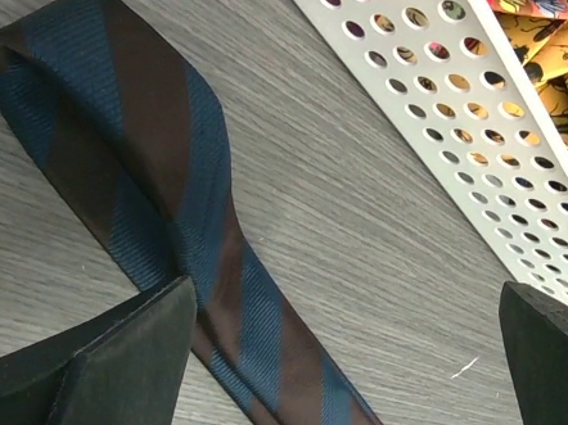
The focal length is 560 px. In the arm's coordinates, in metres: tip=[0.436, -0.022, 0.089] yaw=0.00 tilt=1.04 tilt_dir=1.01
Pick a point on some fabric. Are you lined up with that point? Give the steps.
Fabric: pixel (107, 103)
Spot straight below the gripper: (223, 265)
Error right in the image ~ -0.045 m
Error up in the image ~ 0.050 m
Image right, in the arm's axes = (cos(yaw), sin(yaw)) = (cos(0.00), sin(0.00)) = (1.000, 0.000)
Image up, in the arm's axes = (-sin(yaw), cos(yaw)) = (0.000, 1.000)
Move = error right * image right + error up * image up = -0.045 * (1.000, 0.000) + 0.050 * (0.000, 1.000) = (-0.045, 0.050) m
New position = tip + move = (0.436, -0.022) + (-0.045, 0.050) = (0.391, 0.028) m
Distance to move = sqrt((-0.045)**2 + 0.050**2) = 0.067 m
Lined up (within 0.02 m)? 0.067 >= 0.02, so no
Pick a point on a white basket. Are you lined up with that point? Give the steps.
White basket: pixel (526, 203)
Spot straight below the gripper: (223, 265)
Error right in the image ~ 0.125 m
Error up in the image ~ 0.021 m
Image right, in the arm's axes = (cos(yaw), sin(yaw)) = (cos(0.00), sin(0.00)) = (1.000, 0.000)
Image up, in the arm's axes = (-sin(yaw), cos(yaw)) = (0.000, 1.000)
Move = error right * image right + error up * image up = 0.125 * (1.000, 0.000) + 0.021 * (0.000, 1.000) = (0.125, 0.021) m
New position = tip + move = (0.436, -0.022) + (0.125, 0.021) = (0.561, -0.001) m
Distance to move = sqrt(0.125**2 + 0.021**2) = 0.127 m
Lined up (within 0.02 m)? 0.127 >= 0.02, so no
